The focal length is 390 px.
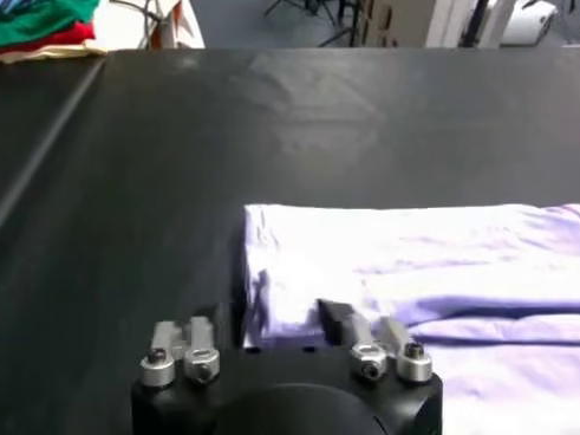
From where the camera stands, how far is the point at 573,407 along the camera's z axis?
0.251 meters

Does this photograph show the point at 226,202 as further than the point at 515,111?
No

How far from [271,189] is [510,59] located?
44.2cm

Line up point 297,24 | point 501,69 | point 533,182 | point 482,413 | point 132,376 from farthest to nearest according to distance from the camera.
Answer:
point 297,24 > point 501,69 > point 533,182 > point 482,413 > point 132,376

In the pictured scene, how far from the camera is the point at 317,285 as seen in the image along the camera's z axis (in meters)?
0.265

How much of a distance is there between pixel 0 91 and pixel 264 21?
2.804 meters

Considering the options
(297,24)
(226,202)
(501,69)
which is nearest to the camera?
(226,202)

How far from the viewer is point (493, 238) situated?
299 mm

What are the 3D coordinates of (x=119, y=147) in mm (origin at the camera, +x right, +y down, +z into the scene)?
(-176, -73, 387)

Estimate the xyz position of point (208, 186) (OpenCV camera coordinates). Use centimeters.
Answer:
(-7.5, -2.9, 35.0)

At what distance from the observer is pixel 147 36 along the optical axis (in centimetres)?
66.7

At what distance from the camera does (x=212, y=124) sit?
42.3cm

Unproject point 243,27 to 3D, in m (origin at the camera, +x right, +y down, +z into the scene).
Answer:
(-0.344, -1.396, 2.836)

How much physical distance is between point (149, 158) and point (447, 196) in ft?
0.927

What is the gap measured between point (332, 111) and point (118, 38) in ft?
1.274

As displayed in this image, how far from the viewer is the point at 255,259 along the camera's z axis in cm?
27.8

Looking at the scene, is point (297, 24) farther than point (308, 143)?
Yes

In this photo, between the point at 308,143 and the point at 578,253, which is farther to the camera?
the point at 308,143

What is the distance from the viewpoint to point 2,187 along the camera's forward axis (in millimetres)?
335

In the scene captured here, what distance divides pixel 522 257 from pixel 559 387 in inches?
3.36

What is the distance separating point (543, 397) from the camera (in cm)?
25.1

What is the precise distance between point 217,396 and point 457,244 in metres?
0.215

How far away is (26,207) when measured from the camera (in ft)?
1.044
